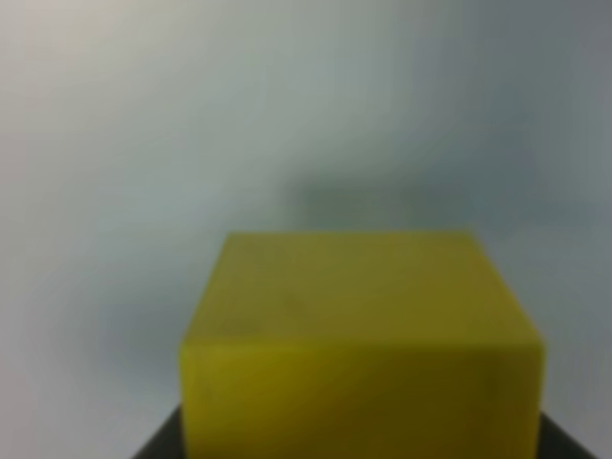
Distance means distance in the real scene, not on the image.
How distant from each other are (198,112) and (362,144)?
0.035 meters

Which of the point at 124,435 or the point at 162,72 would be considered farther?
the point at 124,435

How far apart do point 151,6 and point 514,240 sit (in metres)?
0.093

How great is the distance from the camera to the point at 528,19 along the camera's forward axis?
0.460 feet

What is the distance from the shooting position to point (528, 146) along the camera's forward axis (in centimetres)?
15.0

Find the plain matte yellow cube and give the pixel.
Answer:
(362,353)

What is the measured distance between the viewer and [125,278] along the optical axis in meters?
0.155

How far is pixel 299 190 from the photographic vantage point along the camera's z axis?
0.493 ft

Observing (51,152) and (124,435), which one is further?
(124,435)

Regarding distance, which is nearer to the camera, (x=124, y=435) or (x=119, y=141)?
(x=119, y=141)

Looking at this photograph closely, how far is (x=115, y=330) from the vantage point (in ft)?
0.524

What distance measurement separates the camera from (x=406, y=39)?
0.140 meters

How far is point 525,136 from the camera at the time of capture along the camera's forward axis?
0.149 meters

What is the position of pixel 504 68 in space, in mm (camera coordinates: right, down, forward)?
(41, -33, 143)

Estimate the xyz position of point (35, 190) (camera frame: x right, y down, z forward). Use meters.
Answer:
(-0.057, -0.008, 0.147)

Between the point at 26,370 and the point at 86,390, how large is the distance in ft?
0.046

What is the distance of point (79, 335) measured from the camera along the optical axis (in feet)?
0.524

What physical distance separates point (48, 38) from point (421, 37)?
7.4 centimetres
